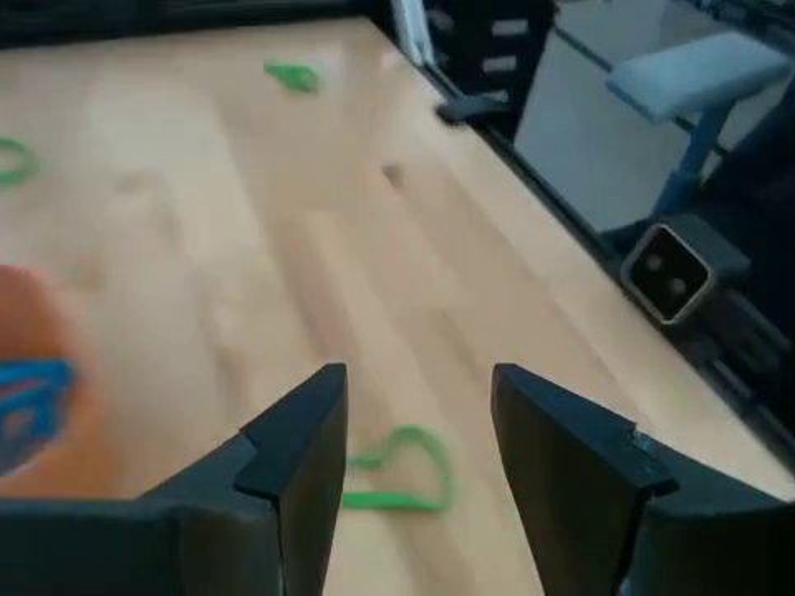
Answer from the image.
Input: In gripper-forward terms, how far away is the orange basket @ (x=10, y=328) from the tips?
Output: Roughly 11.4 centimeters.
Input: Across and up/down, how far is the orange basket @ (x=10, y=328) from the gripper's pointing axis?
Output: 16.6 centimeters to the left; 3.3 centimeters down.
